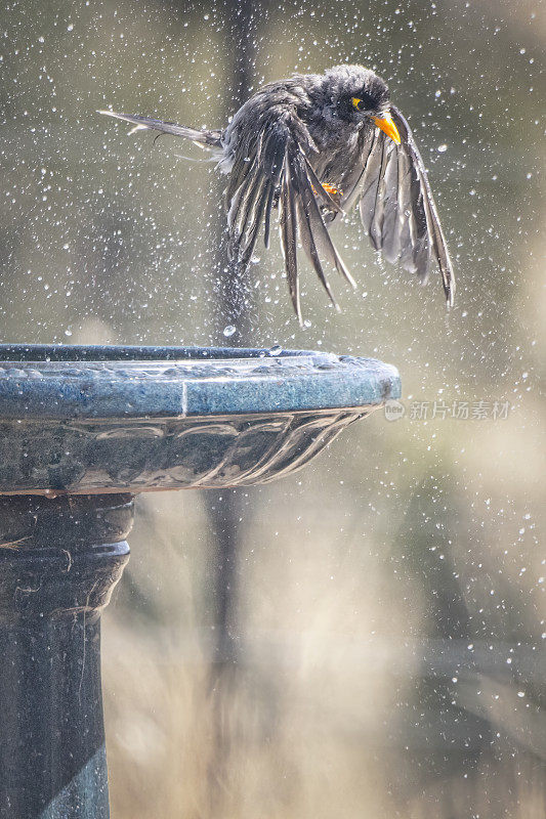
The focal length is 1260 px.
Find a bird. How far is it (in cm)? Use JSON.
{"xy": [324, 175], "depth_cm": 76.8}
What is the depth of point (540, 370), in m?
0.85
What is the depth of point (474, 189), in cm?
85.7
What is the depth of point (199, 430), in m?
0.51
